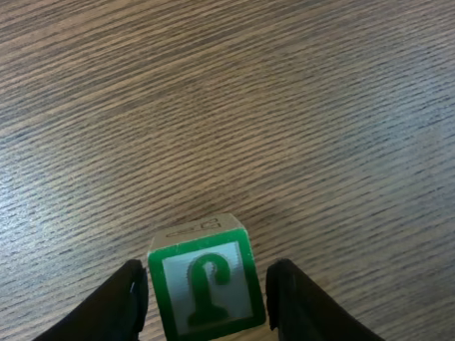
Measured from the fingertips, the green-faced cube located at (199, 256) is 9 mm away.
